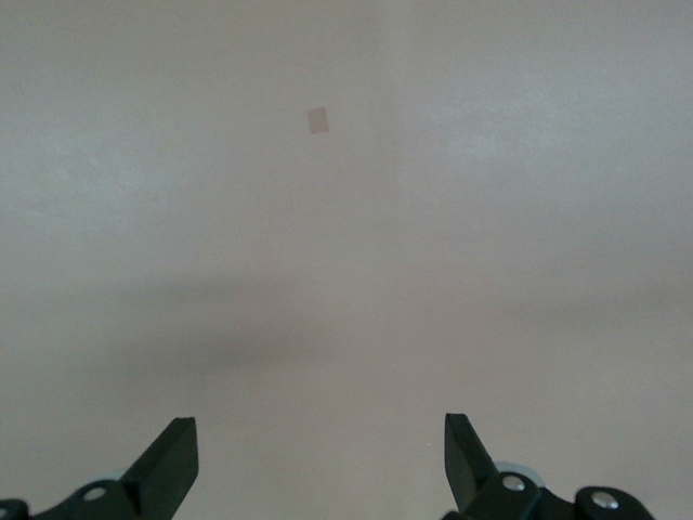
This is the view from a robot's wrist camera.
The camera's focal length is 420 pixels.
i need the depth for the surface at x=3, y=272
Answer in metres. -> Approximately 0.56 m.
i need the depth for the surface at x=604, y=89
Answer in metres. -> Approximately 0.51 m.
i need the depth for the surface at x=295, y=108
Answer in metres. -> Approximately 0.53 m.
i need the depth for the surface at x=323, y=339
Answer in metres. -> Approximately 0.58 m.
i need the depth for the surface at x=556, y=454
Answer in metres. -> Approximately 0.60 m.
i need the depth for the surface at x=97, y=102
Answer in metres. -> Approximately 0.52 m.
